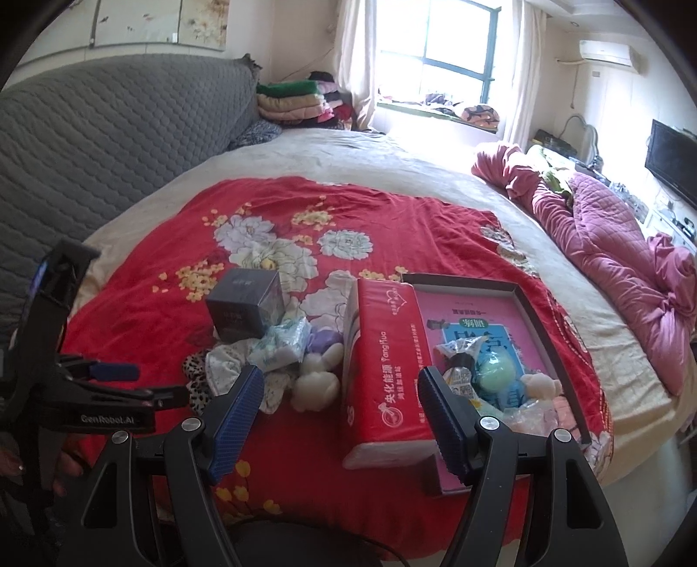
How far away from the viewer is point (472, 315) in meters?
0.381

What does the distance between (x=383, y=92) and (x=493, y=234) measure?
9.911ft

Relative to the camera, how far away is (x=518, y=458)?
6.0cm

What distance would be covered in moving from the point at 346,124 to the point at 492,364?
2464mm

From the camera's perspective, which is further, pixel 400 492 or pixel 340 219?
pixel 340 219

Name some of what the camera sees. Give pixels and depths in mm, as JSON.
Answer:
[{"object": "red blanket", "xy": [393, 226], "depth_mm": 578}]

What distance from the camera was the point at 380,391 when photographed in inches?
7.86

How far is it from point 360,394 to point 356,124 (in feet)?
8.751

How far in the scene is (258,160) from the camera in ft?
3.035

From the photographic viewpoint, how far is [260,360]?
0.254 meters

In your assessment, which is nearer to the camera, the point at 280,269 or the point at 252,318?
the point at 252,318

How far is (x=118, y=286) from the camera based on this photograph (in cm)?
37.2

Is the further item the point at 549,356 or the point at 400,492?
the point at 549,356

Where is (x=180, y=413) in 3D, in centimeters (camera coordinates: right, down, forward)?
(-18.2, 12.8, 24.0)

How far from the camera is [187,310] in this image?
0.350m

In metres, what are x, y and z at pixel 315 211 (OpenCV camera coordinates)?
(-0.065, -0.200, 0.599)

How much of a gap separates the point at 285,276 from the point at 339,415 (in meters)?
0.247

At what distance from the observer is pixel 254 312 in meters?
0.296
